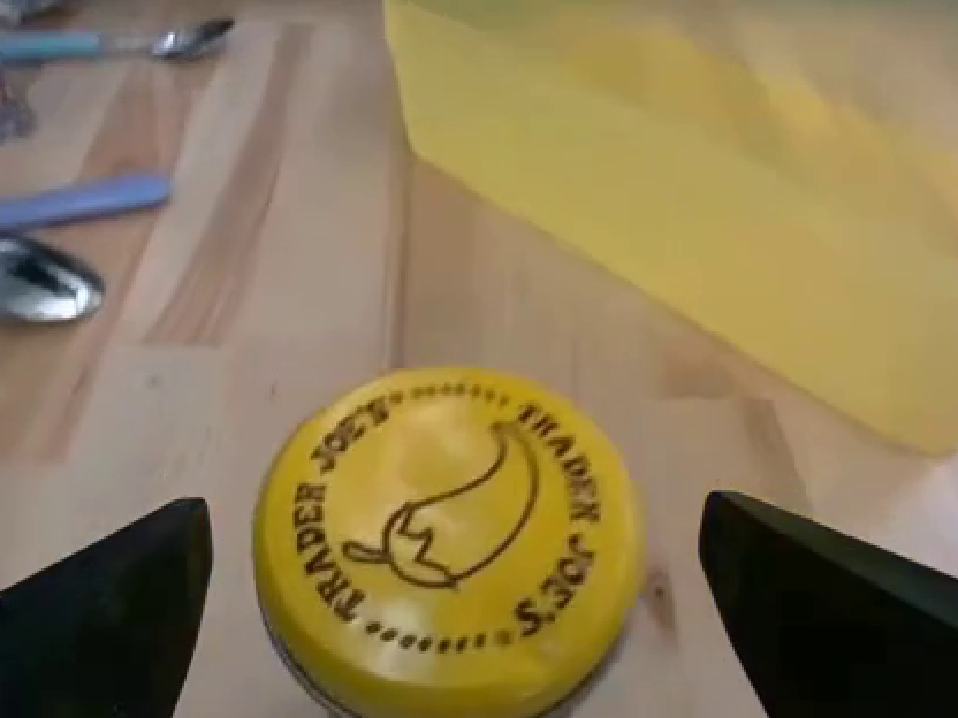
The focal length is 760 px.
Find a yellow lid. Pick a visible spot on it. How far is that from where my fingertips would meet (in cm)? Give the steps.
Where the fingertips would meet: pixel (478, 538), depth ≈ 10.9 cm
Yellow lid: pixel (450, 530), depth ≈ 8.9 cm
Forward = object depth - fingertip depth = 8.9 - 10.9 = -2.0 cm
Right of the fingertips ≈ -0.5 cm
Down from the fingertips ≈ -0.4 cm
Straight-line distance = √(forward² + right² + down²) = √((-2.0)² + (-0.5)² + (-0.4)²) = 2.1 cm
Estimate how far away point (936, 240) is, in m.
0.28
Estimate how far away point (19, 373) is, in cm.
24.8
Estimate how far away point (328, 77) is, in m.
0.36
